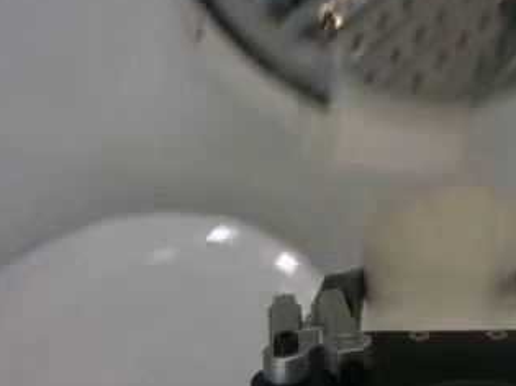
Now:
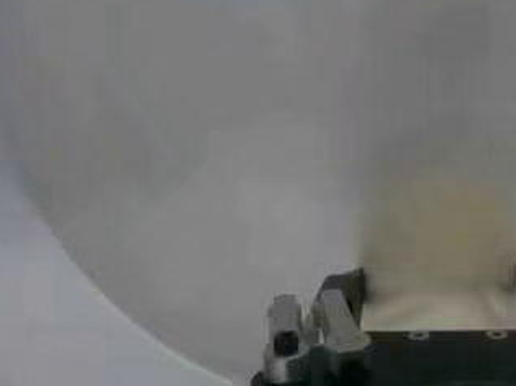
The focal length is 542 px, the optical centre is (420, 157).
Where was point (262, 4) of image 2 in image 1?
[82, 384]
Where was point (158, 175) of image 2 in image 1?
out of view
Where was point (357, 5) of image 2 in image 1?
out of view
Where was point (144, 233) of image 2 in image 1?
out of view
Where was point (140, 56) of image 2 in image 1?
out of view
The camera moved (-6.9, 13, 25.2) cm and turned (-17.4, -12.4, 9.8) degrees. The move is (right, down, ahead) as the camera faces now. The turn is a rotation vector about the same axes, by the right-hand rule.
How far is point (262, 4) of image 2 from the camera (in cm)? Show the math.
Match in image 1: (82, 384)
Lens distortion: small
Corrected for the turn = (82, 384) rotated by (17.4, 12.4, -9.8) degrees = (269, 231)
Parallax in y = 231 - 4 = 227 px
Pixels from centre = 231 - 157 = 74 px
Depth = (focal length * move down - pixels from centre * move ahead) / parallax = (542 * 13 - 74 * 25.2) / 227 = (7046 - 1864.8) / 227 = 5181.2 / 227 = 22.8 cm
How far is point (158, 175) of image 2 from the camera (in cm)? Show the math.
Match in image 1: out of view, so can't triangulate
Estimated depth: about 22.3 cm
